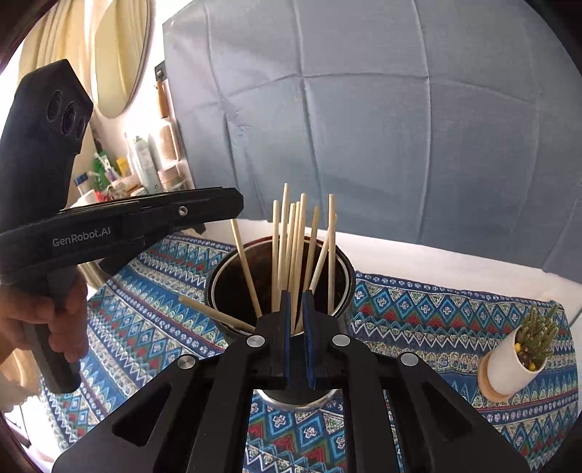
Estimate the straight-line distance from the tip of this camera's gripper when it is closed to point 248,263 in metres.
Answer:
0.074

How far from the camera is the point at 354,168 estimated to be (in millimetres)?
367

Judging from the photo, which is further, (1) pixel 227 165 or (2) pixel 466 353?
(1) pixel 227 165

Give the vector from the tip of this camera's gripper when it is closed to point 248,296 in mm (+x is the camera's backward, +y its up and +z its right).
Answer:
(-65, -12, -39)

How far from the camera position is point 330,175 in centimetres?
39.8

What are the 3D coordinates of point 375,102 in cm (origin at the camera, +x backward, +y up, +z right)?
(-28.1, 22.0, 13.4)

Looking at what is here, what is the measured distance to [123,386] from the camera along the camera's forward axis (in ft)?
0.697

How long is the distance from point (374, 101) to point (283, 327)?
34.8cm

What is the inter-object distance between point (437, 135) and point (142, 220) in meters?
0.379

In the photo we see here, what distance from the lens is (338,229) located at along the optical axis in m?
0.462

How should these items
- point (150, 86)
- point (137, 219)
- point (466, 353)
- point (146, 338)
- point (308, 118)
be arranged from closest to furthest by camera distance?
point (137, 219), point (466, 353), point (146, 338), point (308, 118), point (150, 86)

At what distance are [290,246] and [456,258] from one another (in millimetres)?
376

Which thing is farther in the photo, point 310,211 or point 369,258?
point 310,211

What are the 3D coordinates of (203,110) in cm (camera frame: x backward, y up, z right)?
(-43.5, 31.1, -20.4)

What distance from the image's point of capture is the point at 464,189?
284 mm

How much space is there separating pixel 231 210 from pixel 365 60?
325mm

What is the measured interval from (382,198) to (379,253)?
10.6 cm

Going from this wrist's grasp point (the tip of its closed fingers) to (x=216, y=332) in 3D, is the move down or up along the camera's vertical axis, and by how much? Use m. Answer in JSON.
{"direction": "down", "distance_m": 0.099}

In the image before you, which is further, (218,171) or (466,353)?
(218,171)

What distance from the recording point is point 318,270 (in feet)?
0.562

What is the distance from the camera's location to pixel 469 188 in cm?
27.8

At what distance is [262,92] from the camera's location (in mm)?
353

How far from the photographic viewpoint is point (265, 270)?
198 millimetres

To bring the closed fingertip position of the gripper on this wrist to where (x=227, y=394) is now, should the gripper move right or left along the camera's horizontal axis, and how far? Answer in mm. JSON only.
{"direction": "left", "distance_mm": 19}

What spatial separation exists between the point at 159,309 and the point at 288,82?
470 mm

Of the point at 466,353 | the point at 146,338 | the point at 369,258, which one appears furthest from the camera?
the point at 369,258

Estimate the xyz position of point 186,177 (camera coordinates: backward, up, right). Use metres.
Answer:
(-0.592, 0.193, -0.307)
